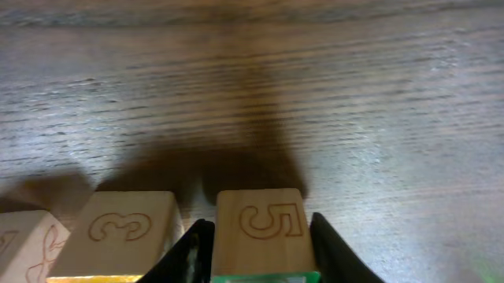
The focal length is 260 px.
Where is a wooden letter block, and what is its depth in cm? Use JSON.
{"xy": [263, 250], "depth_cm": 7.3}
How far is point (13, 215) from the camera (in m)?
0.094
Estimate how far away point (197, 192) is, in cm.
9.4
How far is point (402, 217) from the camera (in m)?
0.110
